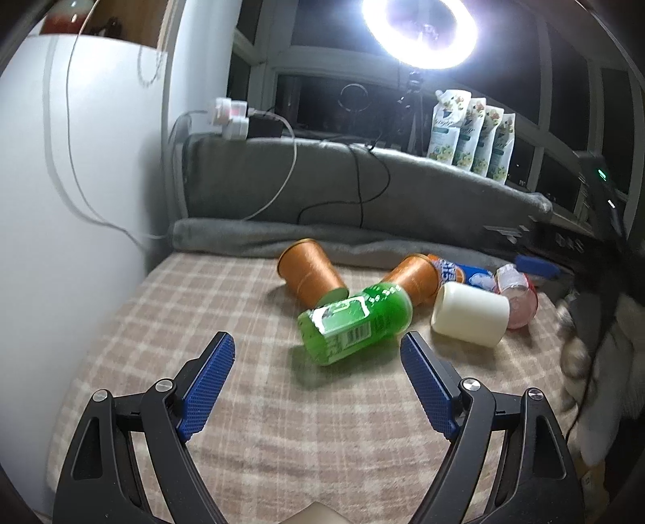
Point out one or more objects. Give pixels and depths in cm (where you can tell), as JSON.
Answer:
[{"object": "white wall", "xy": [81, 202]}, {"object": "green bottle", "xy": [355, 323], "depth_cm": 23.3}, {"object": "grey rolled blanket", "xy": [242, 238], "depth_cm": 40.3}]

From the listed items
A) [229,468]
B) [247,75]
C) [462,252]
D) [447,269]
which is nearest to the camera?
[229,468]

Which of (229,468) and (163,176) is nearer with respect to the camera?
(229,468)

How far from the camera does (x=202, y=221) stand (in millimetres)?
396

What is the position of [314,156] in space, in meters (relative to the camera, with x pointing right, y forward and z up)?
(-0.006, 0.383, 0.186)

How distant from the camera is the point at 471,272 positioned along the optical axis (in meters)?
0.331

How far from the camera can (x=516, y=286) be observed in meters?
0.285

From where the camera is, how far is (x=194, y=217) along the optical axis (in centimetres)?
44.1

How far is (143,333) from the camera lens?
9.37 inches

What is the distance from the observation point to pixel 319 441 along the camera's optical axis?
0.172 meters

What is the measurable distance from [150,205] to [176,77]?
0.873 feet

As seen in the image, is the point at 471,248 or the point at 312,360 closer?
the point at 312,360

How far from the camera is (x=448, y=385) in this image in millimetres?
70

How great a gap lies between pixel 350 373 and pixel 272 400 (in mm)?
85

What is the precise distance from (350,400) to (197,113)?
62.0 centimetres

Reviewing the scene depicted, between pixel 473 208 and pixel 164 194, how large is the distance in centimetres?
61.9

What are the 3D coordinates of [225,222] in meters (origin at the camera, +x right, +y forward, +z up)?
(-0.159, 0.403, 0.078)

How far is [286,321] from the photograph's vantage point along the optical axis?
29.6 cm
